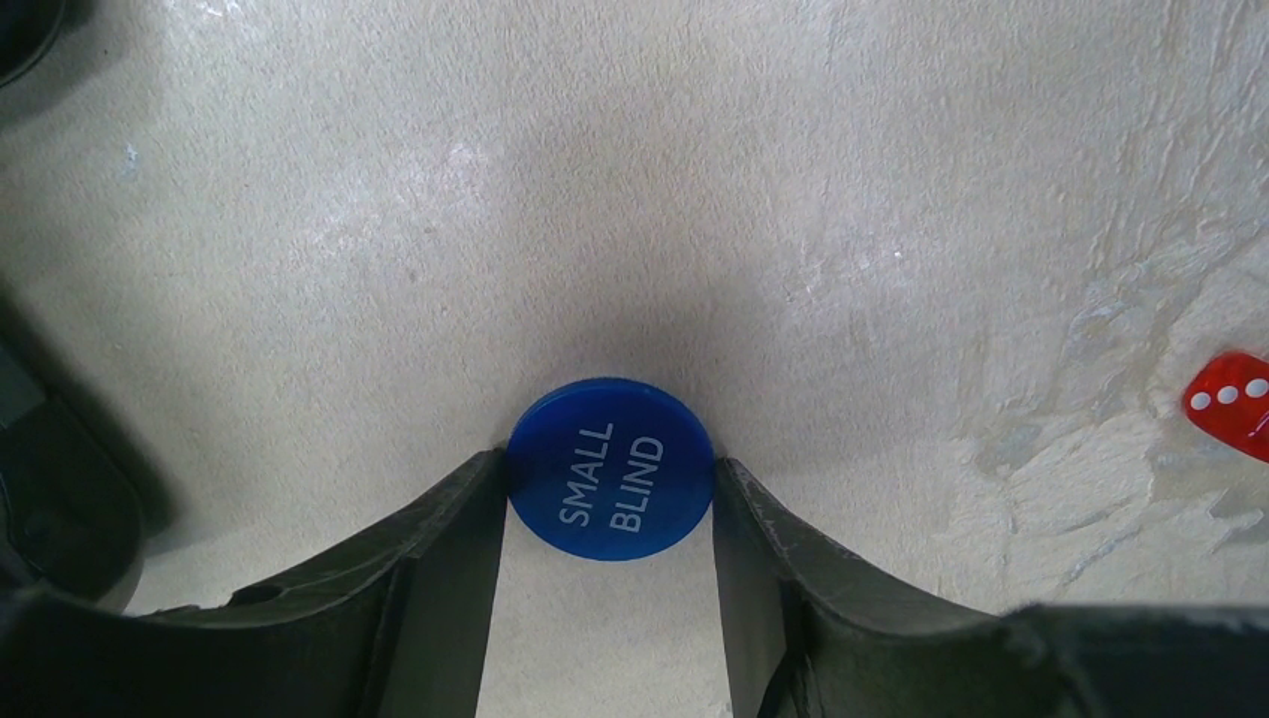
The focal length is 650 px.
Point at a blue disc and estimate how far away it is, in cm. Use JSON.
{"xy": [609, 452], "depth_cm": 14.1}
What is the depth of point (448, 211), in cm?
12.7
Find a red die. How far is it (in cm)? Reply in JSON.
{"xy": [1227, 392], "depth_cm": 13.3}
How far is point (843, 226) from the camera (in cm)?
12.7
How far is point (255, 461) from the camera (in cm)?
15.2
